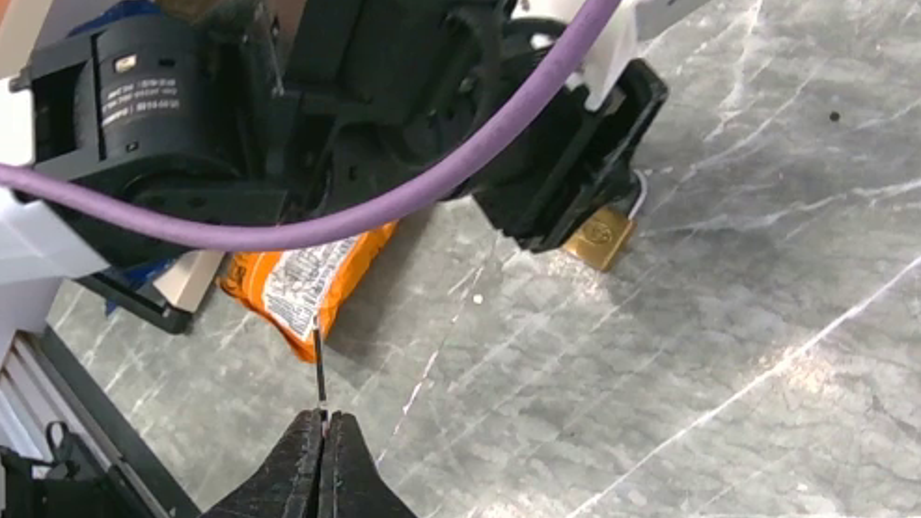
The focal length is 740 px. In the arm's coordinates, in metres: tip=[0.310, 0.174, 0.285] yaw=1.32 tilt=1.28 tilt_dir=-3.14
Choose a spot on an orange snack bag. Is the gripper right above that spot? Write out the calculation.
Orange snack bag: pixel (295, 289)
Where the gripper would land: (720, 508)
Error right in the image: about -0.238 m
Error up in the image: about 0.157 m
Image right, in the arm's axes = (cos(yaw), sin(yaw)) = (cos(1.32), sin(1.32)) = (0.248, 0.969)
Image up, in the arm's axes = (-sin(yaw), cos(yaw)) = (-0.969, 0.248)
Move = error right * image right + error up * image up = -0.238 * (0.248, 0.969) + 0.157 * (-0.969, 0.248) = (-0.211, -0.192) m
Goal = tip + move = (0.310, 0.174) + (-0.211, -0.192) = (0.099, -0.018) m
Distance to move = sqrt((-0.211)^2 + (-0.192)^2) = 0.285 m
Lined up (within 0.02 m)? 0.285 >= 0.02, so no
